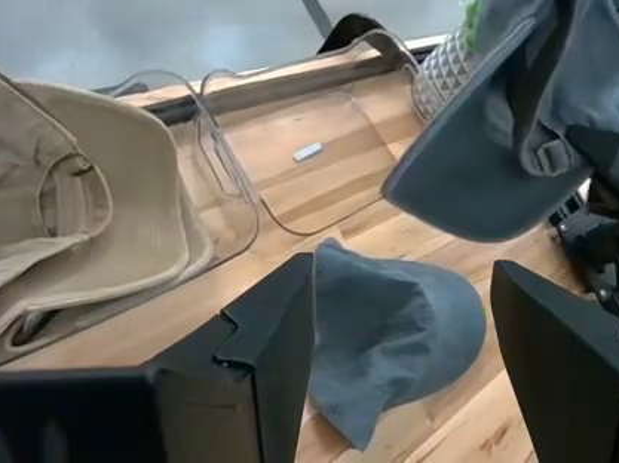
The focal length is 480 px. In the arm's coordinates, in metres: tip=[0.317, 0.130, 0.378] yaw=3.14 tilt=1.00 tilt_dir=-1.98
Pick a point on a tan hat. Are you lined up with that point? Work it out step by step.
Tan hat: pixel (21, 226)
Where the gripper would land if it went straight down: (151, 428)
Gap right in the image ≈ -0.128 m
Gap up in the image ≈ 0.128 m
Image right, in the arm's axes = (cos(yaw), sin(yaw)) = (cos(3.14), sin(3.14)) = (-1.000, 0.002)
Image up, in the arm's axes = (-sin(yaw), cos(yaw)) = (-0.002, -1.000)
Move = gap right * image right + gap up * image up = -0.128 * (-1.000, 0.002) + 0.128 * (-0.002, -1.000) = (0.128, -0.128) m
New position = tip + move = (0.317, 0.130) + (0.128, -0.128) = (0.445, 0.002) m
Length of the move = sqrt(0.128^2 + (-0.128)^2) = 0.181 m
Lined up (within 0.02 m)? 0.181 >= 0.02, so no
